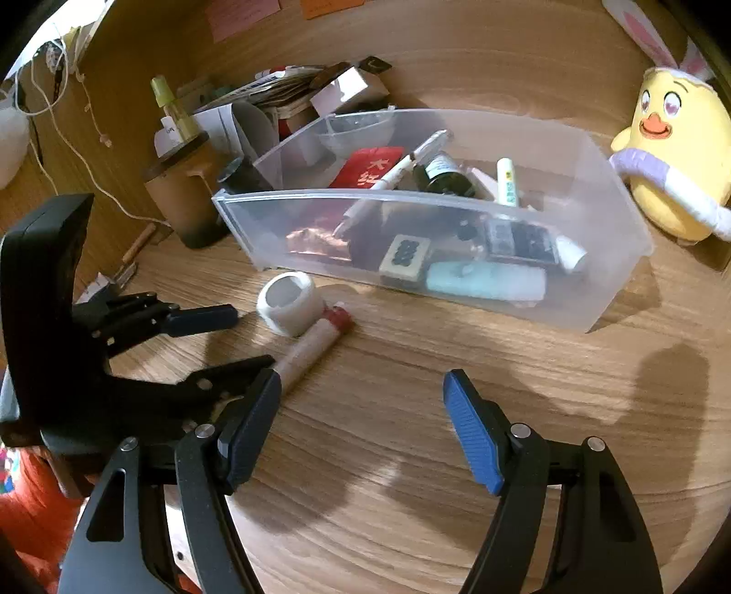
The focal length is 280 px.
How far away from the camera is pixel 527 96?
0.221m

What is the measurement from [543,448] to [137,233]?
21.07 inches

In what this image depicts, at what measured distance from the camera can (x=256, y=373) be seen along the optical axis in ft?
0.481

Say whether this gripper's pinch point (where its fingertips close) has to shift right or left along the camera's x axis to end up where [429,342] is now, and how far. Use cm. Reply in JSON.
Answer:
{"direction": "right", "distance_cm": 3.8}

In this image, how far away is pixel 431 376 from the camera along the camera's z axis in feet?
0.463

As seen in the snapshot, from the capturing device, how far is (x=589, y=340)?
0.409 feet

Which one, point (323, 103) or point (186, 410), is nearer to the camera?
point (186, 410)

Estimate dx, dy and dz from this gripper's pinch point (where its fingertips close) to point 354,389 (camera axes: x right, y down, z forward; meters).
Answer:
(-0.004, 0.010, 0.017)

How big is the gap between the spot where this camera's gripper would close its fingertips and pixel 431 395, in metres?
0.037

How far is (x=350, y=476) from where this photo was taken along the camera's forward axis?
11.7 centimetres

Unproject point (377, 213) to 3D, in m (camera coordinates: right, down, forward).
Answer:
(0.008, -0.043, 0.131)

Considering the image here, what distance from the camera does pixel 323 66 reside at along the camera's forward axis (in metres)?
0.285

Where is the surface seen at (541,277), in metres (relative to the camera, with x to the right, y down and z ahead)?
(0.088, -0.013, 0.116)

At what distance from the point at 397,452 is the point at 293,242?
14.2 cm

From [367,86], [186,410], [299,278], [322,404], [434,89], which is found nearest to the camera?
[186,410]

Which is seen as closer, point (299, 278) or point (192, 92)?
point (299, 278)

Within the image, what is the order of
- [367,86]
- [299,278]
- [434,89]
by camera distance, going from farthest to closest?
[434,89]
[367,86]
[299,278]

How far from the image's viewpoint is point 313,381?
15.5cm

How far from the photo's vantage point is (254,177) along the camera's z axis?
0.166m

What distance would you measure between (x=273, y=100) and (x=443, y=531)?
1.289 feet

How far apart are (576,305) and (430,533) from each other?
0.439ft

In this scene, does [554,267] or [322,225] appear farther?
[322,225]

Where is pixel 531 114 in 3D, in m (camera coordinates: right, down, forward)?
(0.208, -0.229, 0.237)

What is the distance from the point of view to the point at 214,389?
0.404 feet

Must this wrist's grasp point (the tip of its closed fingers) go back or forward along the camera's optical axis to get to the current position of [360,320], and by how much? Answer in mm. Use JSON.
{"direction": "forward", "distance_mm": 46}

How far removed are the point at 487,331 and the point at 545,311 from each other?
3.7cm

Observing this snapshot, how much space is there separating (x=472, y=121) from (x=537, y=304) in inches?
6.64
